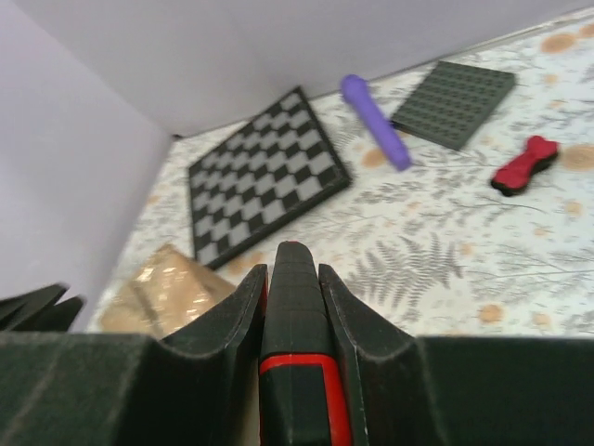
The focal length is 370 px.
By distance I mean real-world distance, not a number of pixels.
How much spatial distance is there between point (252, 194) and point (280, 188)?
6.1 centimetres

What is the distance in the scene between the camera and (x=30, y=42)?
75.2cm

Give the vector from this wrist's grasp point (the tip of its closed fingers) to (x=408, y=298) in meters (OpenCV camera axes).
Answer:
(0.135, 0.066, 0.286)

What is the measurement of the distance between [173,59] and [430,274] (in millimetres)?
683

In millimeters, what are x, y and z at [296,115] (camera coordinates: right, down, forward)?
(-2, -215, 706)

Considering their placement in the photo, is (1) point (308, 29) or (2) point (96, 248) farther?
(2) point (96, 248)

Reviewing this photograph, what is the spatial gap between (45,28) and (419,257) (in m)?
0.89

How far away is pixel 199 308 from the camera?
299mm

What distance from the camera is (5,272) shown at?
2.253 feet

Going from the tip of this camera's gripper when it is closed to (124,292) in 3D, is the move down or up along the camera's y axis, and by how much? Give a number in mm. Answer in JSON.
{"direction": "down", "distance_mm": 47}

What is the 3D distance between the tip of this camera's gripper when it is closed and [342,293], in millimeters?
41

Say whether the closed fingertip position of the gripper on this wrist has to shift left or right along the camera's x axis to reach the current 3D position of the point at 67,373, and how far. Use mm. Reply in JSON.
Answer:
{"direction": "left", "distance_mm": 19}

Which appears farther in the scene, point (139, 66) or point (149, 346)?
point (139, 66)

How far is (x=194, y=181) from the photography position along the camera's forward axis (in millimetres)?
786

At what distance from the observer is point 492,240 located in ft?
1.37

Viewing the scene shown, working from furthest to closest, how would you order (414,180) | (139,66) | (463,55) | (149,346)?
(139,66), (463,55), (414,180), (149,346)

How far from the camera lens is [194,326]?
0.09 m

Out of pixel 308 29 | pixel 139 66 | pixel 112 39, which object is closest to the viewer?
pixel 308 29

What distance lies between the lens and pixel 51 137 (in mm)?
772

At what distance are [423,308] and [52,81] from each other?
87.1 centimetres

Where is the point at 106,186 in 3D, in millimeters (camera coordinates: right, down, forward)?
(-456, -97, 864)

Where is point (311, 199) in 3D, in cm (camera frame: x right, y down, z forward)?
(2.2, -4.3, 57.4)

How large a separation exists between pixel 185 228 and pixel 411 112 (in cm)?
48.9

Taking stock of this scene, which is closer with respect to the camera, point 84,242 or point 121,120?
point 84,242

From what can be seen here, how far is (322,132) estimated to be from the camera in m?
0.64

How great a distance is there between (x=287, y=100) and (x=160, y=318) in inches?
21.97

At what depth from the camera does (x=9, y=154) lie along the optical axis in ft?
2.32
